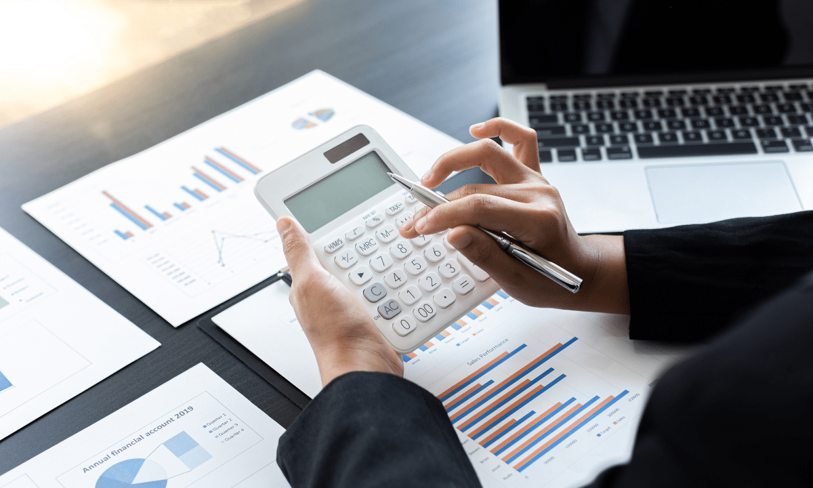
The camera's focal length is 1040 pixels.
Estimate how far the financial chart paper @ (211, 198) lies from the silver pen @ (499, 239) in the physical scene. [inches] 10.7 inches
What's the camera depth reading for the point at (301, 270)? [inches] 24.7 inches
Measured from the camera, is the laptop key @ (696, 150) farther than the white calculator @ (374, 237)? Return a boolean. true
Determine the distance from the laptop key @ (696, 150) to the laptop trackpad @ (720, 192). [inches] 1.9 inches
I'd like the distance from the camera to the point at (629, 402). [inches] 24.1 inches
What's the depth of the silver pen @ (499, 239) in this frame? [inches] 24.5 inches
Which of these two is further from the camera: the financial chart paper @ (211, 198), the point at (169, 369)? the financial chart paper @ (211, 198)
